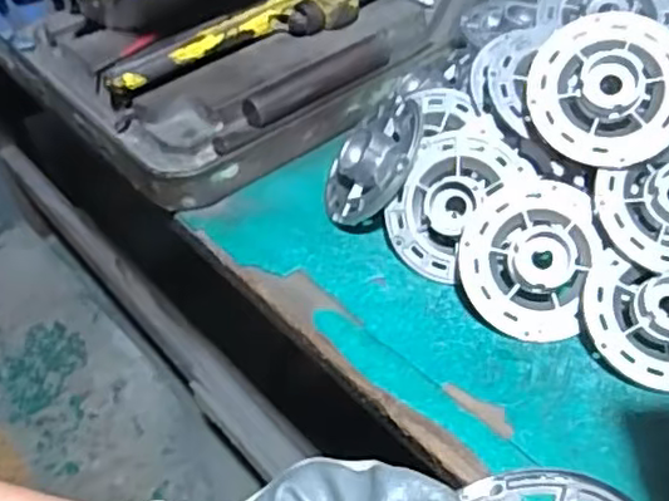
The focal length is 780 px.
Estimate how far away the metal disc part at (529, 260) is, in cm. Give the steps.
Edges: (529, 178), (529, 342)
Actual size: about 11.4 cm
Apparent size = 342 - 178 = 164 px
Depth = focal length * actual size / apparent size = 780 * 11.4 / 164 = 54.2 cm
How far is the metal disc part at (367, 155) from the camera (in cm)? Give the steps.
Edges: (407, 97), (341, 227)
Actual size: about 11.5 cm
Apparent size = sqrt((407 - 341)^2 + (227 - 97)^2) = 146 px
Depth = focal length * actual size / apparent size = 780 * 11.5 / 146 = 61.4 cm
